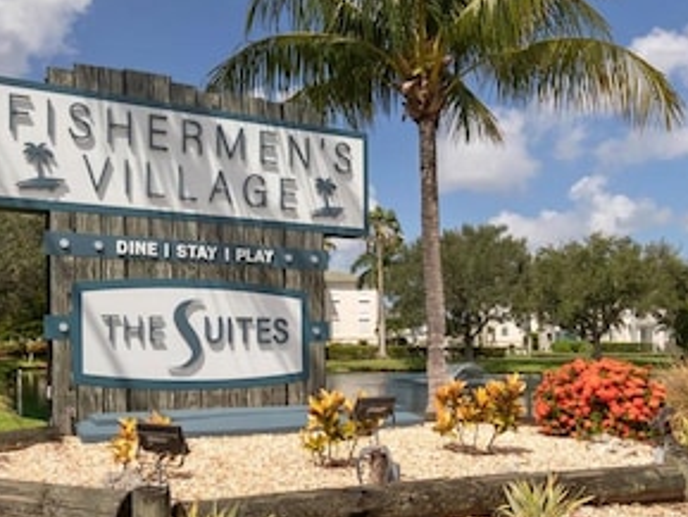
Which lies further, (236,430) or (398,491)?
(236,430)

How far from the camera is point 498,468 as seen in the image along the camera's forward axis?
7.04m

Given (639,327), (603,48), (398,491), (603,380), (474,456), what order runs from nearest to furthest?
(398,491) < (474,456) < (603,380) < (603,48) < (639,327)

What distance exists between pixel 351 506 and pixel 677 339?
126 feet

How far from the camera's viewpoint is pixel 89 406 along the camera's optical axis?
836 centimetres

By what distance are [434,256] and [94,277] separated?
545cm

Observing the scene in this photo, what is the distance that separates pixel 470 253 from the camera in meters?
42.3

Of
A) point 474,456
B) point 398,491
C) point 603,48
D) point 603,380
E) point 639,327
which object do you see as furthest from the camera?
point 639,327

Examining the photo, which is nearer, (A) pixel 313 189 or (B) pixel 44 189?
(B) pixel 44 189

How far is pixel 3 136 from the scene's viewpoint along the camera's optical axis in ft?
26.9

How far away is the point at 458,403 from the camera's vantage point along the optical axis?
7.74 m

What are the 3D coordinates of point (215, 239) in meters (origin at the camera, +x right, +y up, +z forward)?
(-1.87, 0.25, 9.58)

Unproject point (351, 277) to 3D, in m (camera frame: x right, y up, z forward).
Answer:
(0.69, -2.26, 72.79)

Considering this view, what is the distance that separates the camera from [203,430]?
8562 mm

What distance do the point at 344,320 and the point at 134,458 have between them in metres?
61.2

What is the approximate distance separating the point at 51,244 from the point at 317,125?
14.9ft

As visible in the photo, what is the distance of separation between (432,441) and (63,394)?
4.74 meters

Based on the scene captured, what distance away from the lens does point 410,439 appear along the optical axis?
8649 mm

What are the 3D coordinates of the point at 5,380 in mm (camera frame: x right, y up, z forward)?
(-10757, -3894, 20614)

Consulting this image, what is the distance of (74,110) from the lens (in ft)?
28.5

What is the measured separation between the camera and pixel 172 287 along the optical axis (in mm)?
9108

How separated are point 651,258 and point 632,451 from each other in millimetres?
33473

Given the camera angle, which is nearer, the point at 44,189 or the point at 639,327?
the point at 44,189
